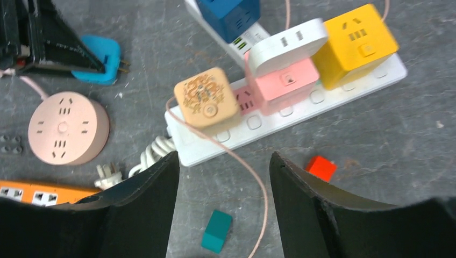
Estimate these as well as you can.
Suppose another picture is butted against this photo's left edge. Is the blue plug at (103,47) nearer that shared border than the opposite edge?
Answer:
yes
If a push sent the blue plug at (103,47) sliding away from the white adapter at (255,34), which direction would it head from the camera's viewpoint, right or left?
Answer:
left
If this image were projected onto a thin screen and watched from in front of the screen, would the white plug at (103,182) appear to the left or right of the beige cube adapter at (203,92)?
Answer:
left
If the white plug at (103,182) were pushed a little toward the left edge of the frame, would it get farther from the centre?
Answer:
yes
